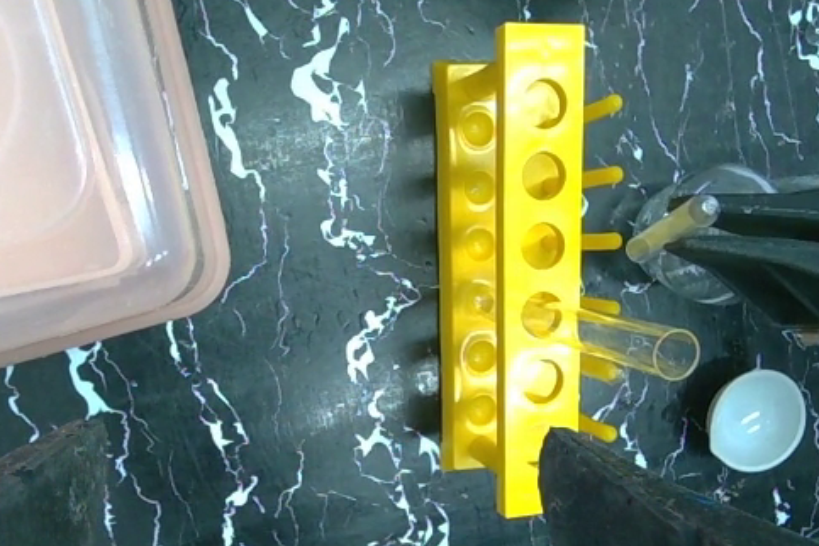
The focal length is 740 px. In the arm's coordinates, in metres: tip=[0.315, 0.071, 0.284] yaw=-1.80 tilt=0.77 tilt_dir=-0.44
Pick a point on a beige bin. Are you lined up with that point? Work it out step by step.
Beige bin: pixel (2, 234)
Spot straight below the gripper: (231, 325)
Error right in the image ≈ -0.112 m
Error up in the image ≈ 0.049 m
Image right, in the arm's axes = (cos(yaw), sin(yaw)) = (cos(-1.80), sin(-1.80)) = (-0.227, -0.974)
Image up, in the arm's axes = (-sin(yaw), cos(yaw)) = (0.974, -0.227)
Move = error right × image right + error up × image up = -0.112 × (-0.227, -0.974) + 0.049 × (0.974, -0.227) = (0.073, 0.098) m
New position = tip + move = (0.315, 0.071) + (0.073, 0.098) = (0.388, 0.169) m
Length of the move = √(0.073² + 0.098²) = 0.122 m
Lined up (within 0.02 m)? 0.122 ≥ 0.02, so no
